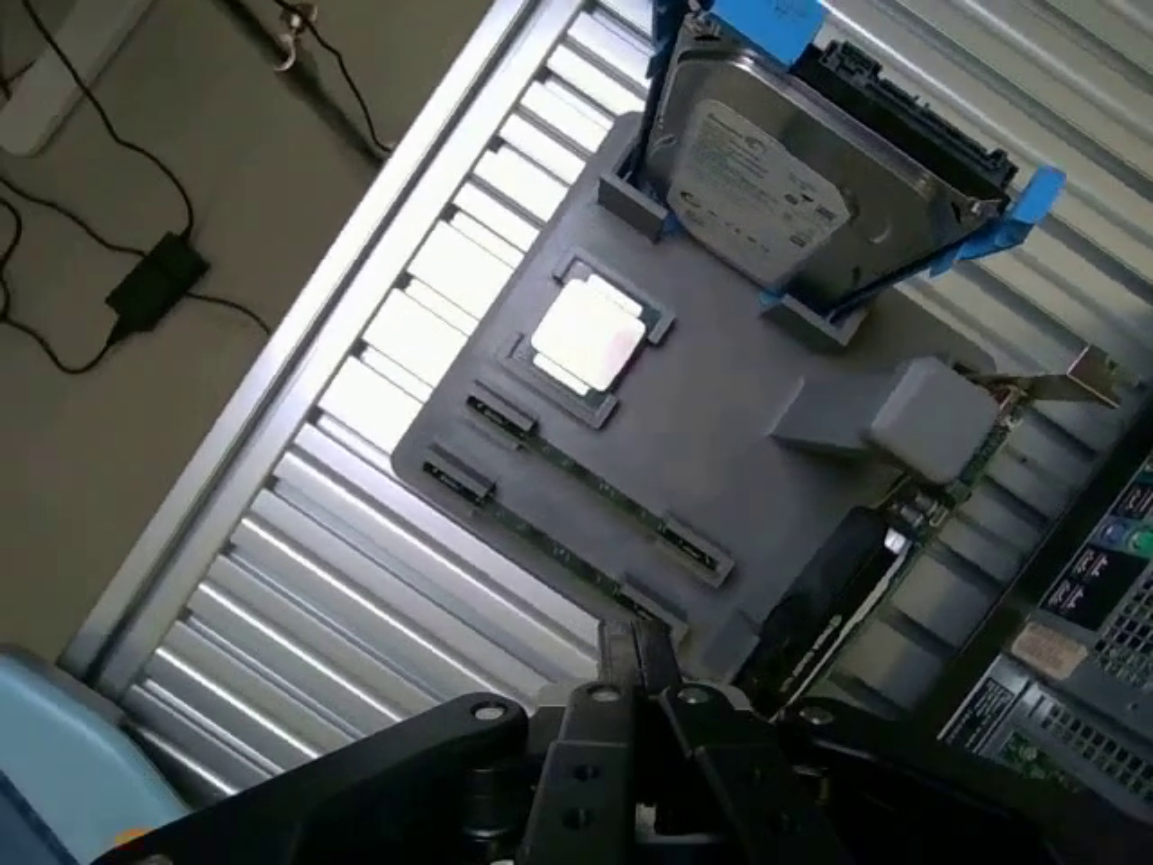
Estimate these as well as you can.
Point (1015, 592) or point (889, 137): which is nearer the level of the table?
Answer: point (1015, 592)
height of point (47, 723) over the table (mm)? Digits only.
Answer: 46
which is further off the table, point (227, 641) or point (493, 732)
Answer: point (493, 732)
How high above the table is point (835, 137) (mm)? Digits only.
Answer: 152
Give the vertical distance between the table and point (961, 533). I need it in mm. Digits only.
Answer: 0
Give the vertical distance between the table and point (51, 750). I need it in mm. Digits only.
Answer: 46
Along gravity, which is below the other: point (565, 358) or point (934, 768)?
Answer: point (565, 358)
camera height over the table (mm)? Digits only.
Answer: 347
